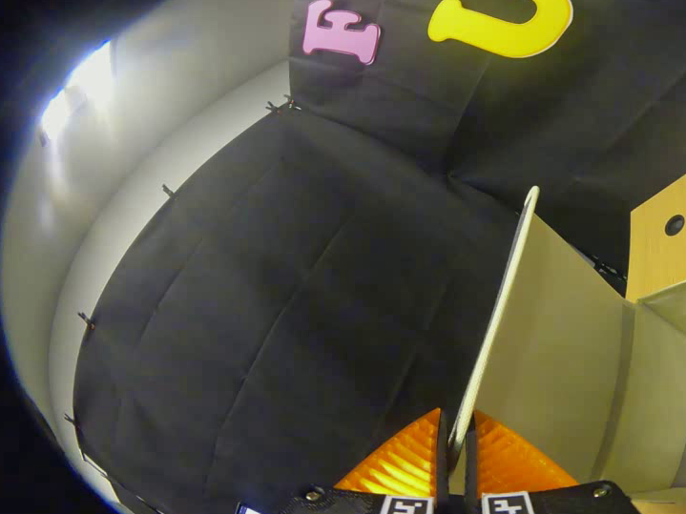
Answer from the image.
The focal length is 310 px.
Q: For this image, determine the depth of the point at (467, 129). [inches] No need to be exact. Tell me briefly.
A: The point at (467, 129) appears at a camera distance of 32 in.
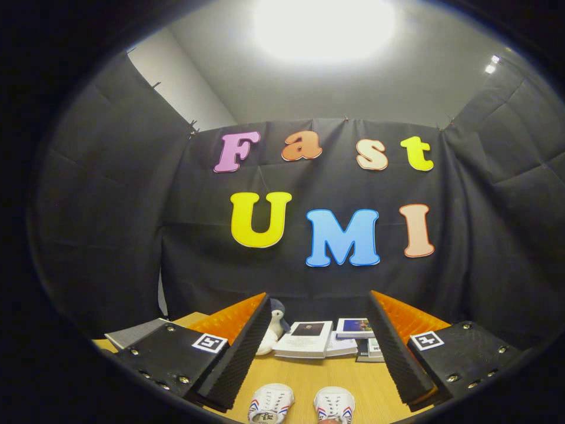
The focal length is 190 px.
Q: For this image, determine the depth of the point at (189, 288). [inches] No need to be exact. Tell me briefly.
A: The point at (189, 288) appears at a camera distance of 38 in.
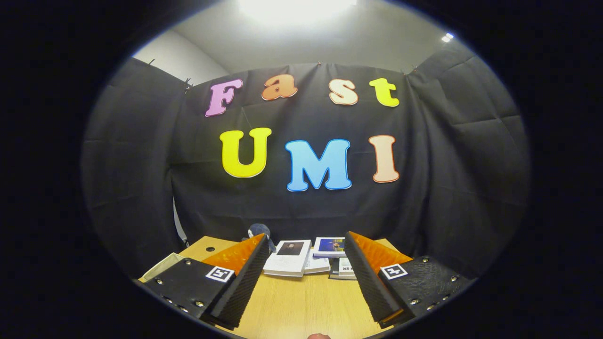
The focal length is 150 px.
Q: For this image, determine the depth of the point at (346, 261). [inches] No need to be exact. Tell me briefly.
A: The point at (346, 261) appears at a camera distance of 20 in.
